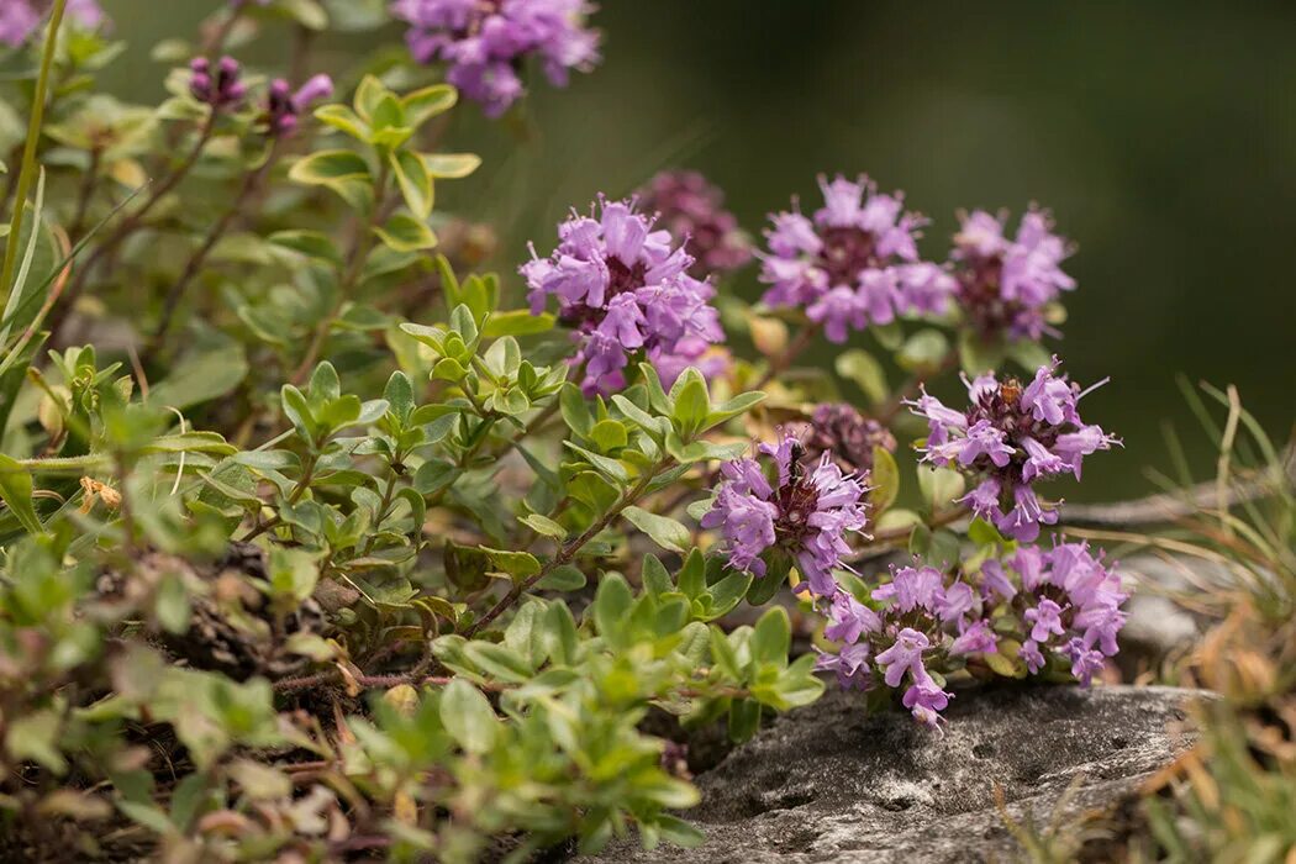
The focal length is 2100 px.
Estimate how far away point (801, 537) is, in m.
0.169
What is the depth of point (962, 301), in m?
0.211
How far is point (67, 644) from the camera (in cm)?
14.0
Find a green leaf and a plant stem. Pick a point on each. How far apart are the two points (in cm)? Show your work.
Green leaf: pixel (203, 374), depth ≈ 19.6 cm
Plant stem: pixel (132, 224), depth ≈ 20.8 cm
Difference across the image ≈ 1.8 cm
Depth difference = 20.8 - 19.6 = 1.2 cm
Straight-line distance = √(difference across the image² + depth difference²) = √(1.8² + 1.2²) = 2.2 cm
